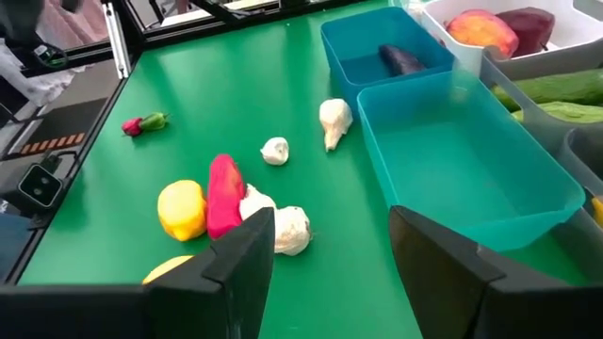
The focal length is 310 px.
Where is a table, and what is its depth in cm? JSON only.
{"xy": [330, 273], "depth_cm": 27.2}
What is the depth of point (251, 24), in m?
0.685
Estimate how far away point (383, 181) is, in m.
0.284
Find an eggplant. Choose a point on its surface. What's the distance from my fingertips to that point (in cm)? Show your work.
Where the fingertips would meet: at (330, 222), depth: about 10.9 cm
Eggplant: at (403, 59), depth: about 42.3 cm
Forward = object depth - fingertip depth = 42.3 - 10.9 = 31.4 cm
Right of the fingertips: about 13.2 cm
Down from the fingertips: about -17.2 cm
Straight-line distance = sqrt(forward^2 + right^2 + down^2) = sqrt(31.4^2 + 13.2^2 + (-17.2)^2) = 38.2 cm
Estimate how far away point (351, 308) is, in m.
0.250
